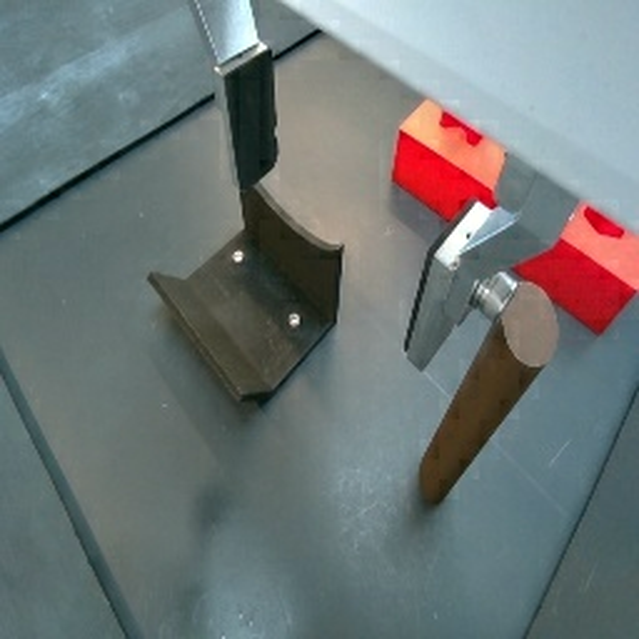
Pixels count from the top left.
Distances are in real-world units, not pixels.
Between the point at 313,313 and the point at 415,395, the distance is 0.100 metres.
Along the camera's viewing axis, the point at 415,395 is 0.315 metres out.
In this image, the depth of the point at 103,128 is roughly 0.427 metres.
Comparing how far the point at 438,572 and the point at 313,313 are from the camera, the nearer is the point at 438,572.
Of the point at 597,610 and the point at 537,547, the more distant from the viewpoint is the point at 537,547.
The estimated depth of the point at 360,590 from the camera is 0.254 metres.
